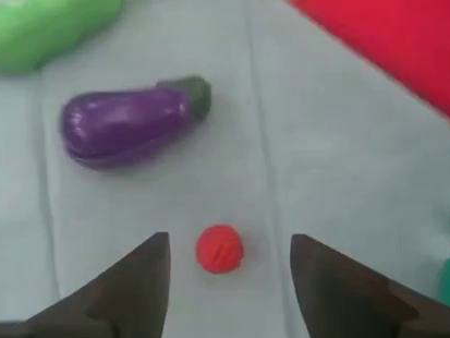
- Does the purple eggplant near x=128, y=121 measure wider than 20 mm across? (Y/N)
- Y
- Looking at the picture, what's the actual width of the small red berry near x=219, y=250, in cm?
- 2.2 cm
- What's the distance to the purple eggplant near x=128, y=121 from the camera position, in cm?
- 15.5 cm
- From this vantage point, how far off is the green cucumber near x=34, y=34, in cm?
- 16.6 cm
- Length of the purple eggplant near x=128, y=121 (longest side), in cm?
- 6.9 cm
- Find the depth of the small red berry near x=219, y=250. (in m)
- 0.160 m
